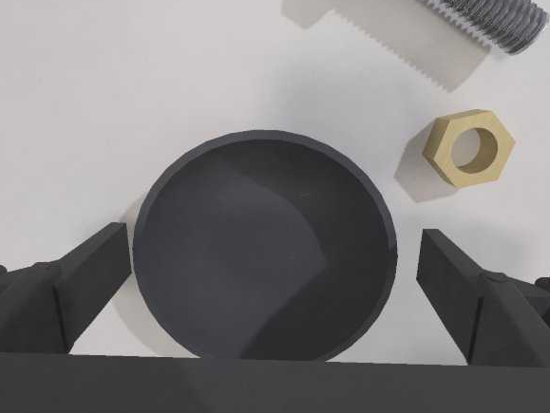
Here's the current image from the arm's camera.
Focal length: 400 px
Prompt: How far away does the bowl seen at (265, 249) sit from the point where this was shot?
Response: 169 millimetres

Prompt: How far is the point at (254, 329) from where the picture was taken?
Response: 167 millimetres

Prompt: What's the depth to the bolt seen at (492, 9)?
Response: 126 millimetres

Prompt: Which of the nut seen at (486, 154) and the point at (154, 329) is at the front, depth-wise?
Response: The nut seen at (486, 154)

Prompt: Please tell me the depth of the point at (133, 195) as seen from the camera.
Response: 168 millimetres

